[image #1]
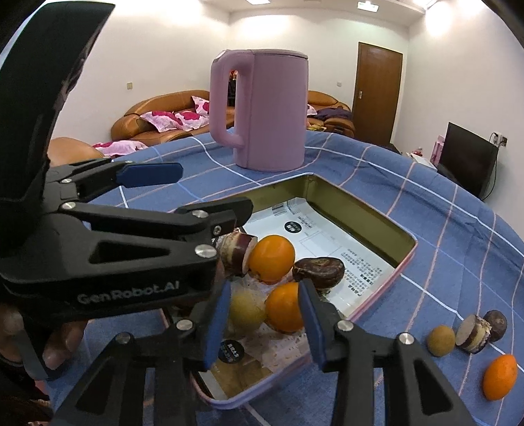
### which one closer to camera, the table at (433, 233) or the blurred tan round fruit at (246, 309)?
The blurred tan round fruit

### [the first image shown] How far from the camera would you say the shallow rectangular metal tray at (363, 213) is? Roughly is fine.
8 inches

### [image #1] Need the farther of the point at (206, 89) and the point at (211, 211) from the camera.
The point at (206, 89)

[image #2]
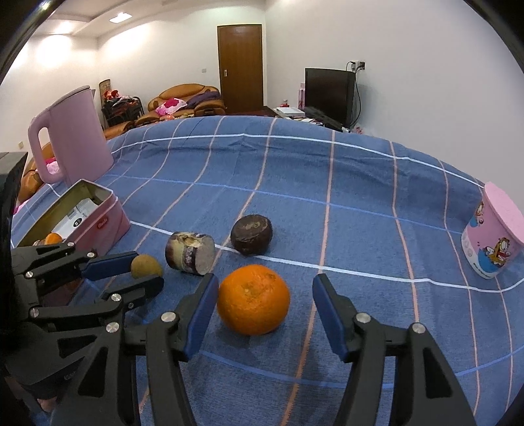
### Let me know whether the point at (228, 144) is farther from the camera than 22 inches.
No

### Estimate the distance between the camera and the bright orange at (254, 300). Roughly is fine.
4 inches

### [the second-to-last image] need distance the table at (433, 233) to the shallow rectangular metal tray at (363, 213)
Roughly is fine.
6 inches

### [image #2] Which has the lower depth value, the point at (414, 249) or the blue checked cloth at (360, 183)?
The point at (414, 249)

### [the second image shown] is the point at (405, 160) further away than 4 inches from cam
Yes

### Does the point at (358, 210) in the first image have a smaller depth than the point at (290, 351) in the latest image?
No

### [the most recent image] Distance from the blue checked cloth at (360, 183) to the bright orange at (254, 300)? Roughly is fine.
8 inches

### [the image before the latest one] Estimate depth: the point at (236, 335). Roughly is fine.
5 inches

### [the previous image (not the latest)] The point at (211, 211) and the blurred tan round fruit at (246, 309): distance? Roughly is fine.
3 inches

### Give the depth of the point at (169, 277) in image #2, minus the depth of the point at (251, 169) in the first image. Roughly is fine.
-8 inches

